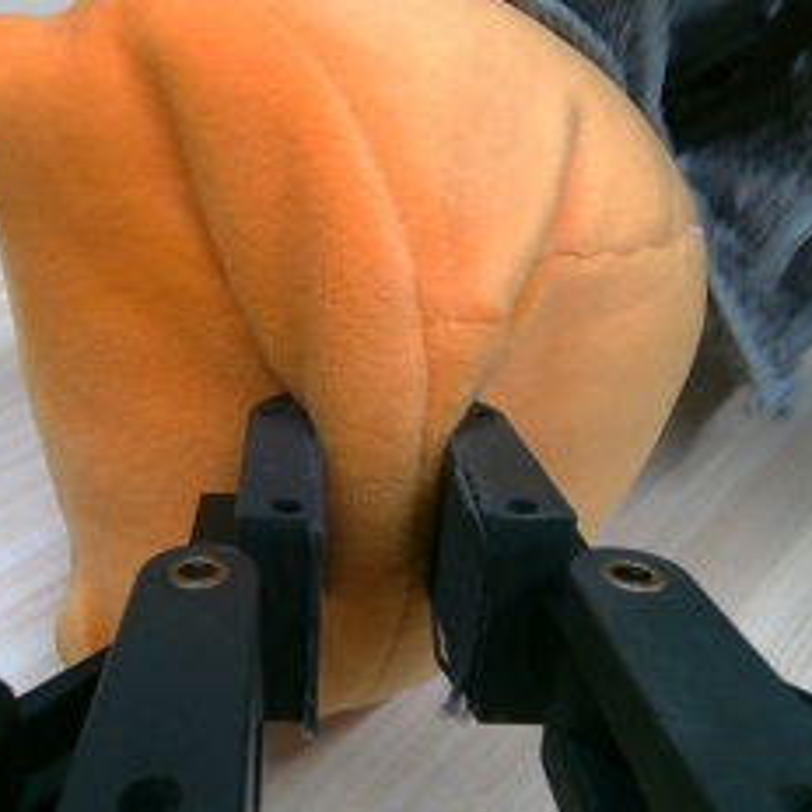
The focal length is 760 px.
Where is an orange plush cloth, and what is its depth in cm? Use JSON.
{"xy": [337, 201], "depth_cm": 8.4}
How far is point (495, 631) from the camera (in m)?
0.08
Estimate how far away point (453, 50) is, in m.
0.11
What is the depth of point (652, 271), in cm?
12.1
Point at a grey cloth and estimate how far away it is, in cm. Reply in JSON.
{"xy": [785, 173], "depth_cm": 15.1}
